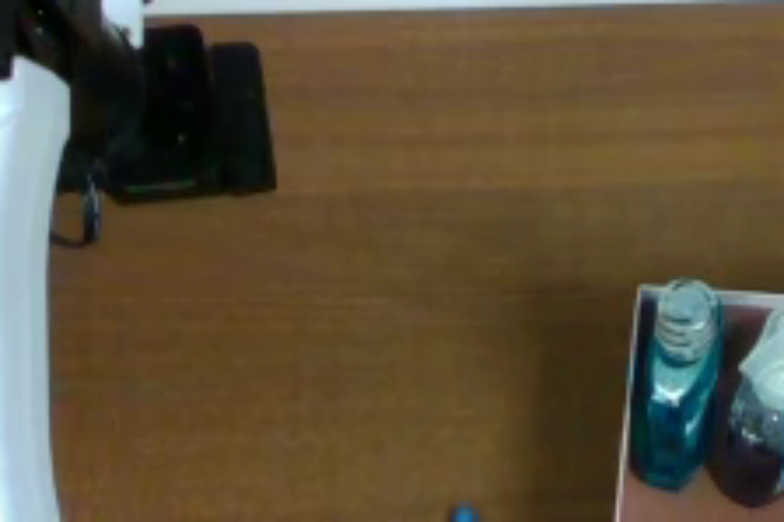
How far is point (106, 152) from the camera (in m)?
0.64
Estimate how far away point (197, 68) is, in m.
0.67
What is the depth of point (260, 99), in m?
0.69
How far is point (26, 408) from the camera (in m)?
0.51
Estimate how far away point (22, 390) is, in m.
0.51
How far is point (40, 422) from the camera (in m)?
0.52
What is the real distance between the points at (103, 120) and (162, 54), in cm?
7.1
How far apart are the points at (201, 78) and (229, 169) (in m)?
0.04
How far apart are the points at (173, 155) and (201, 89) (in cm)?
3.1
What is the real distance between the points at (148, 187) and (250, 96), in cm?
6.1
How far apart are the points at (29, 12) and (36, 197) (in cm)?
5.8
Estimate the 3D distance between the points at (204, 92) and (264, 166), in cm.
3.9
